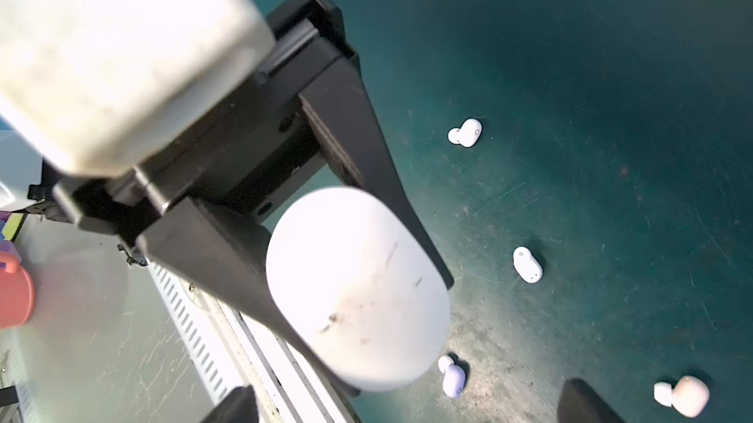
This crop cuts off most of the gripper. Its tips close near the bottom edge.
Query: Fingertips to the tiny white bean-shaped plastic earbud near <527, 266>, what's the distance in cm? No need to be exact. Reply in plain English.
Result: 20 centimetres away.
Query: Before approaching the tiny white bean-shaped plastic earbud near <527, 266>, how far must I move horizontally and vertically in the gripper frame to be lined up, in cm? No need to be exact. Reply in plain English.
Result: Move the gripper 10 centimetres to the right and 8 centimetres down.
